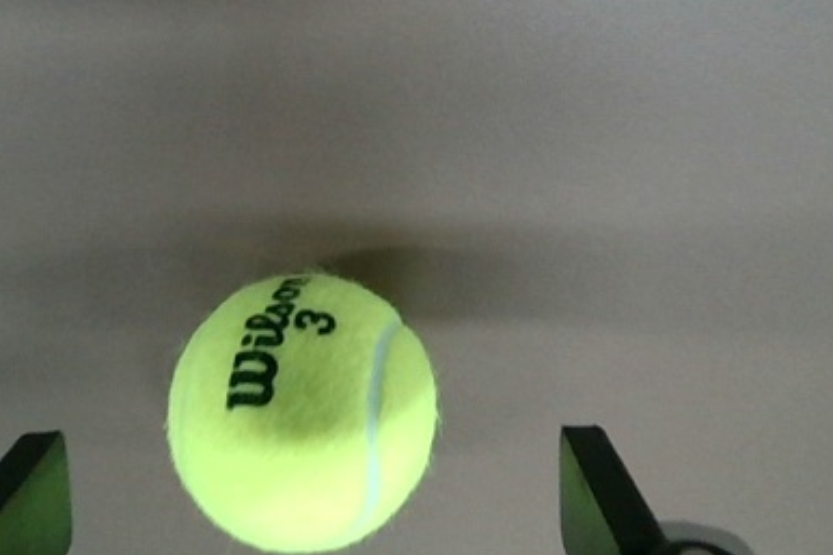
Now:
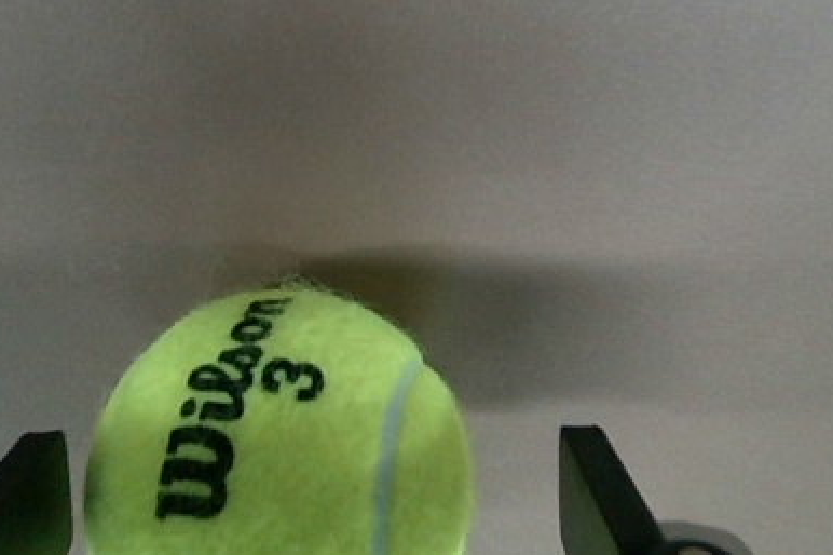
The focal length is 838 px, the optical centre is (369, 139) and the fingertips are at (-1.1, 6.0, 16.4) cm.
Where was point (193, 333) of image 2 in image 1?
[245, 299]
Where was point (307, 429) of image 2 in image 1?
[325, 351]
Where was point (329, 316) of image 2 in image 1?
[337, 287]
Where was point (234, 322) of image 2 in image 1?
[273, 290]
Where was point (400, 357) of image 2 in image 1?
[386, 315]
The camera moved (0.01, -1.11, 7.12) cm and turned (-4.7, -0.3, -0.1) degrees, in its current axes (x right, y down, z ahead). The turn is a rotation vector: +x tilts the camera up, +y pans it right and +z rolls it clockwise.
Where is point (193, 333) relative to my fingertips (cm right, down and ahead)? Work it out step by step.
Match in image 1: (245, 299)
Lens distortion: small
With the camera's turn undone = (245, 299) rotated by (4.7, 0.3, 0.1) degrees = (251, 228)
Shift in y = 228 - 333 = -105 px
Pixels from centre = 228 - 139 = 89 px
Depth = (focal length · move down - pixels from centre · move ahead) / shift = (838 · (-1.11) - 89 · 7.12) / (-105) = (-930.18 - 633.68) / (-105) = -1563.86 / (-105) = 14.9 cm
Right of the camera = (x - centre x) · depth / focal length = (193 - 369) · 14.9 / 838 = -3.1 cm
Down from the camera = (y - centre y) · depth / focal length = (333 - 139) · 14.9 / 838 = 3.4 cm
From the fingertips = (right, down, depth) - fingertips = (-3.1, 3.4, 14.9) - (-1.1, 6.0, 16.4) = (-2.0, -2.6, -1.5) cm
If I closed now, would that point be between the fingertips? no
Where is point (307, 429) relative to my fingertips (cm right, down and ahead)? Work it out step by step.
Match in image 1: (325, 351)
Lens distortion: small
With the camera's turn undone = (325, 351) rotated by (4.7, 0.3, 0.1) degrees = (330, 279)
Shift in y = 279 - 429 = -150 px
Pixels from centre = 279 - 139 = 140 px
Depth = (focal length · move down - pixels from centre · move ahead) / shift = (838 · (-1.11) - 140 · 7.12) / (-150) = (-930.18 - 996.8) / (-150) = -1926.98 / (-150) = 12.8 cm
Right of the camera = (x - centre x) · depth / focal length = (307 - 369) · 12.8 / 838 = -0.9 cm
Down from the camera = (y - centre y) · depth / focal length = (429 - 139) · 12.8 / 838 = 4.4 cm
From the fingertips = (right, down, depth) - fingertips = (-0.9, 4.4, 12.8) - (-1.1, 6.0, 16.4) = (0.2, -1.6, -3.6) cm
If I closed now, would that point be between the fingertips? no
